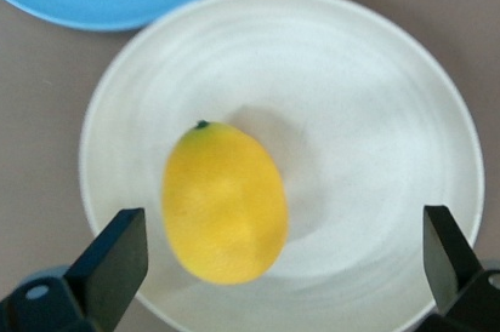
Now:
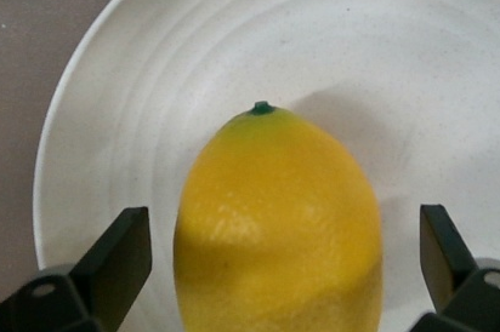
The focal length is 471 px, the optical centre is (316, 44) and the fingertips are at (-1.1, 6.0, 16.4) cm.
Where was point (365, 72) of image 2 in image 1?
[272, 90]
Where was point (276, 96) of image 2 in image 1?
[220, 109]
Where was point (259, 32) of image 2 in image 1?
[203, 72]
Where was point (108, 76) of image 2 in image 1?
[115, 110]
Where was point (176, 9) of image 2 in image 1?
[149, 66]
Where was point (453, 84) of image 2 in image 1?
[327, 92]
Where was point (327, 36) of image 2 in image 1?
[245, 71]
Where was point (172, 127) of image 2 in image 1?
[160, 134]
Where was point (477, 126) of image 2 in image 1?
[347, 117]
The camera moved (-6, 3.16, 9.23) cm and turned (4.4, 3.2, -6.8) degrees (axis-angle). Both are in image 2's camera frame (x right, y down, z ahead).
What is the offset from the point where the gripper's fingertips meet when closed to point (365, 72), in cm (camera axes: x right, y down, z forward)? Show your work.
In image 1: (272, 90)
Lens distortion: small
Without the rotation = (272, 90) rotated by (-4.4, -3.2, 6.8) degrees = (237, 120)
Disparity in x = 237 - 365 = -128 px
Pixels from centre = 237 - 316 = -79 px
Depth = (focal length · move right - pixels from centre · move ahead) / disparity = (471 · (-6) - (-79) · 9.23) / (-128) = (-2826 - (-729.17)) / (-128) = -2096.83 / (-128) = 16.4 cm
Right of the camera = (x - centre x) · depth / focal length = (365 - 316) · 16.4 / 471 = 1.7 cm
Down from the camera = (y - centre y) · depth / focal length = (72 - 44) · 16.4 / 471 = 1.0 cm
Offset = (right, down, depth) - fingertips = (1.7, 1.0, 16.4) - (-1.1, 6.0, 16.4) = (2.8, -5.0, 0.0) cm
Between the fingers? no
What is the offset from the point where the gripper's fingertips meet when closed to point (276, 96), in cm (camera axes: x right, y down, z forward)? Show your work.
In image 1: (220, 109)
Lens distortion: small
Without the rotation = (220, 109) rotated by (-4.4, -3.2, 6.8) degrees = (181, 134)
Disparity in x = 181 - 276 = -95 px
Pixels from centre = 181 - 316 = -135 px
Depth = (focal length · move right - pixels from centre · move ahead) / disparity = (471 · (-6) - (-135) · 9.23) / (-95) = (-2826 - (-1246.05)) / (-95) = -1579.95 / (-95) = 16.6 cm
Right of the camera = (x - centre x) · depth / focal length = (276 - 316) · 16.6 / 471 = -1.4 cm
Down from the camera = (y - centre y) · depth / focal length = (96 - 44) · 16.6 / 471 = 1.8 cm
Offset = (right, down, depth) - fingertips = (-1.4, 1.8, 16.6) - (-1.1, 6.0, 16.4) = (-0.3, -4.2, 0.2) cm
Between the fingers? no
